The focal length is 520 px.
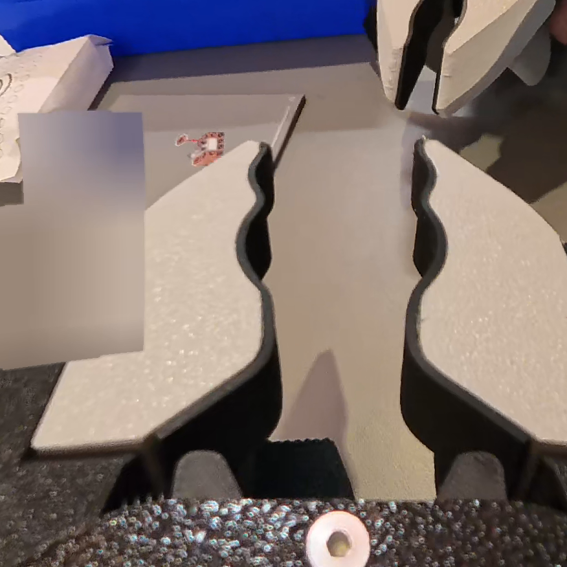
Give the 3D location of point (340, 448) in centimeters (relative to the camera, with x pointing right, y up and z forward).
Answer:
(2.0, -5.0, 17.8)

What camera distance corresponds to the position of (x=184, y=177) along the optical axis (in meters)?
0.271

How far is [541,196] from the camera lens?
204mm

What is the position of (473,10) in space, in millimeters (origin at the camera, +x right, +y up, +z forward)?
(65, 94, 159)

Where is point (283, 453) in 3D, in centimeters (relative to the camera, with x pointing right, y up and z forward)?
(0.2, -5.2, 18.2)

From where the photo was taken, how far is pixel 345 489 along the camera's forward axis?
6.71 inches

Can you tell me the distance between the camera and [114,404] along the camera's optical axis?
0.072 metres

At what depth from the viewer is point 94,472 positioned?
0.219 feet

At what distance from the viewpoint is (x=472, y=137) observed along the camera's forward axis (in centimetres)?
23.4

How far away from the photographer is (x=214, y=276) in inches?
3.46

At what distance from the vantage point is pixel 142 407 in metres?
0.072

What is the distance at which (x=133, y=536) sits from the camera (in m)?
0.057
